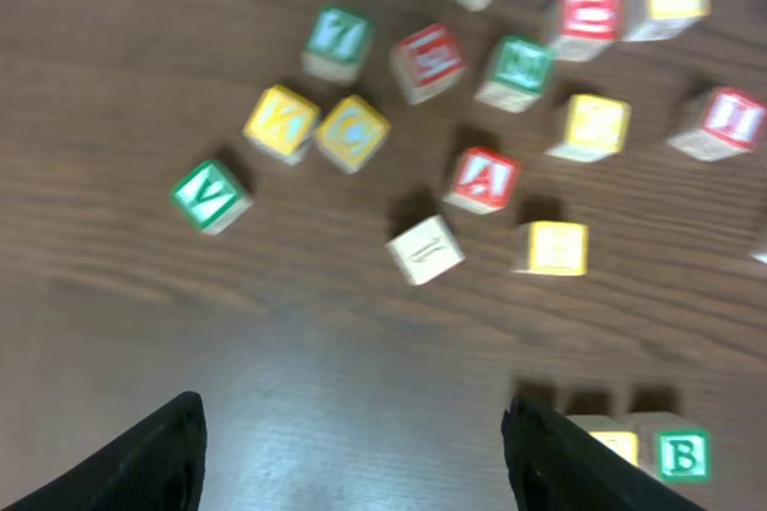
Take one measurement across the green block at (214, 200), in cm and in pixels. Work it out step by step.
Real span: about 3.5 cm
Opposite edges: (190, 174), (232, 220)
Apparent span = sqrt((232 - 190)^2 + (220 - 174)^2) = 62 px
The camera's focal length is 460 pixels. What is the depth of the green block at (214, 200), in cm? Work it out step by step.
Depth = focal length * real span / apparent span = 460 * 3.5 / 62 = 26.0 cm
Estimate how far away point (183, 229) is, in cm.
29.1
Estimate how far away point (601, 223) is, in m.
0.30
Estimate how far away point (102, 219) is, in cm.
29.0
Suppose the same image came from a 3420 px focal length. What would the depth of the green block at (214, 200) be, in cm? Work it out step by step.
Depth = focal length * real span / apparent span = 3420 * 3.5 / 62 = 193.1 cm
